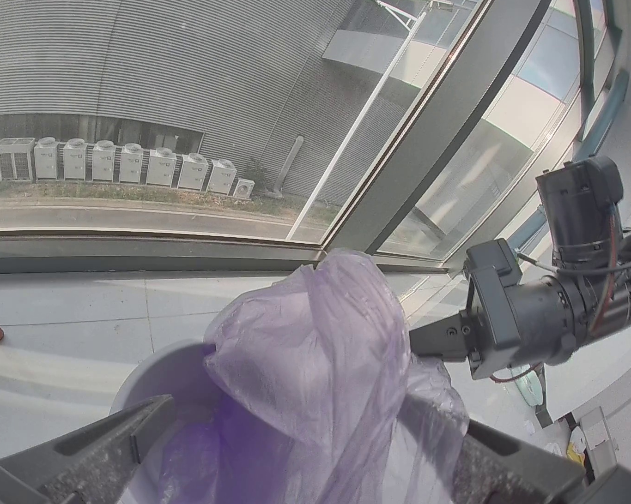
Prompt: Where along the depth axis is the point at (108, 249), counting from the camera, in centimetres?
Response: About 43.2 cm.

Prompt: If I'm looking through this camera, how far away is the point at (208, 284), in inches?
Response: Approximately 23.0 in.

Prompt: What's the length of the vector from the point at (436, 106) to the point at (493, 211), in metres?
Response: My estimate is 1.493 m.

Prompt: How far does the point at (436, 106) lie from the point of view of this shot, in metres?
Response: Around 0.623 m.

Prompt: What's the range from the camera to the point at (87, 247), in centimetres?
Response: I'd estimate 39.8 cm.

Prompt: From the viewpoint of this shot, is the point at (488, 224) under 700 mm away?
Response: no

